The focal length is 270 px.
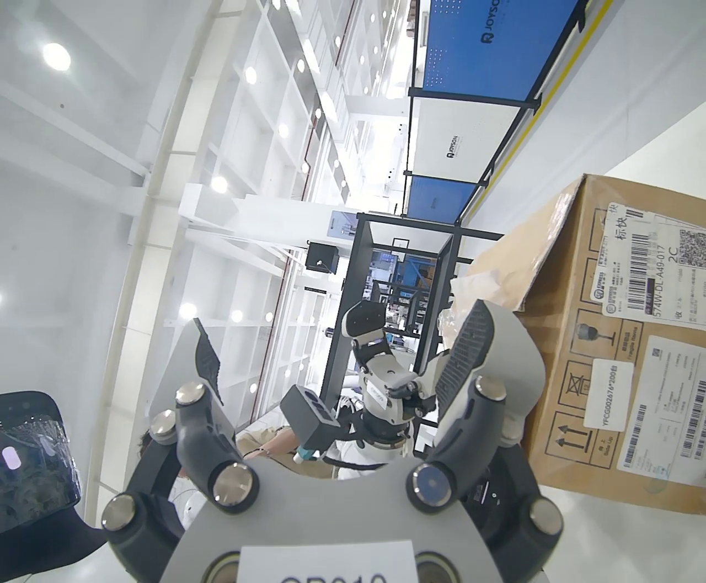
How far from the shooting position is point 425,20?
1765 millimetres

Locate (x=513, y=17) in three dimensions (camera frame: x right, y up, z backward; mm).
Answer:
(1099, 1791, -1577)

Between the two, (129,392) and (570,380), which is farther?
(129,392)

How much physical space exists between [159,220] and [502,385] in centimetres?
458.9

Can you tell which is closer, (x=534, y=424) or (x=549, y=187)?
(x=534, y=424)

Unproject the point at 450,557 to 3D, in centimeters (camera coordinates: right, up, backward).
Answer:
(2.0, -5.1, -4.8)

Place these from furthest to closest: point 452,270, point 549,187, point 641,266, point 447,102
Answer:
point 447,102, point 549,187, point 452,270, point 641,266

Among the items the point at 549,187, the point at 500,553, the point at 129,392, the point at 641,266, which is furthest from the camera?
the point at 129,392

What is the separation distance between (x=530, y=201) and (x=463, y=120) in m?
1.130

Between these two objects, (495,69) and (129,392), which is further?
(129,392)

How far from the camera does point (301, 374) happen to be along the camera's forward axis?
5904mm

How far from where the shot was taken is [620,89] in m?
1.126

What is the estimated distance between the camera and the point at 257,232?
4.353 meters

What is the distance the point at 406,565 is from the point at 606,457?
0.232 m

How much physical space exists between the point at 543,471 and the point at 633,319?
129mm

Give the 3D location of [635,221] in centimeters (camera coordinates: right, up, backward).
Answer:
(21.6, 5.1, -18.5)

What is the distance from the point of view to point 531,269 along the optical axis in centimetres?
21.5

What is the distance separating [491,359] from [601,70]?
2163mm

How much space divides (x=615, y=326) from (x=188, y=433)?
0.263 meters

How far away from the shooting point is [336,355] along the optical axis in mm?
969

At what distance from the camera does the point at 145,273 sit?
3613 millimetres

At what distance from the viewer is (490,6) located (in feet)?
5.116

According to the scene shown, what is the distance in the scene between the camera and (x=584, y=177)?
194 mm
